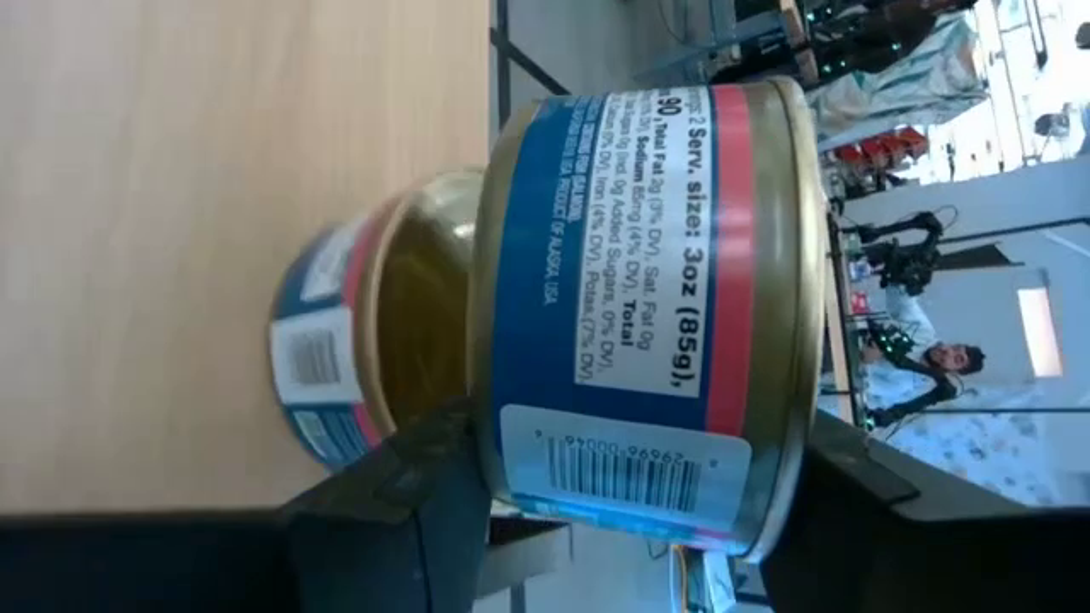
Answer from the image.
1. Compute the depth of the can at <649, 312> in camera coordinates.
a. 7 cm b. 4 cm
a
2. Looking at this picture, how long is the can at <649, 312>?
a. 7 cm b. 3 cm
a
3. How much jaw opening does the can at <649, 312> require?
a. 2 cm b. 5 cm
b
